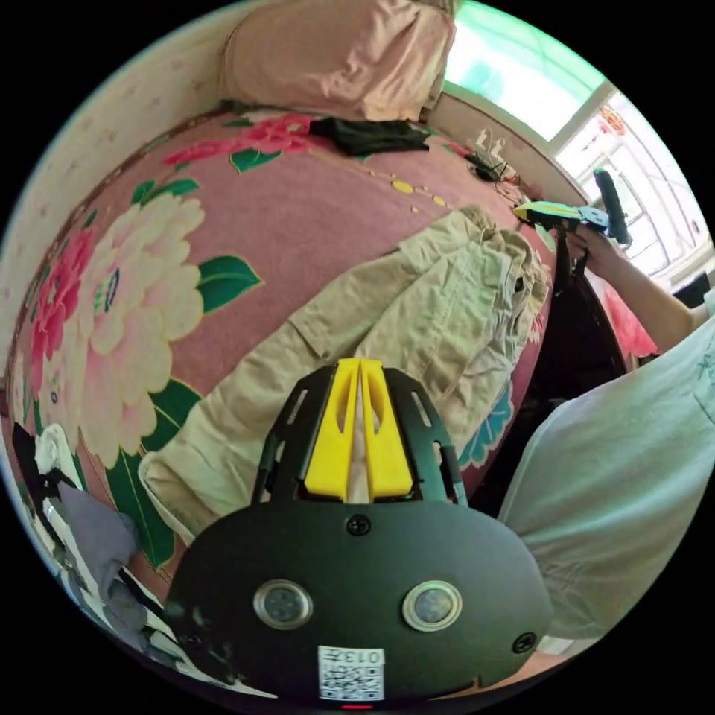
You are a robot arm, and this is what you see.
1. Depth to the spot at pixel (177, 326), please. Answer in millimeters.
238
2. Depth to the spot at pixel (458, 199), please. Answer in millimeters.
441
3. Depth to the spot at pixel (304, 199), please. Answer in millimeters.
339
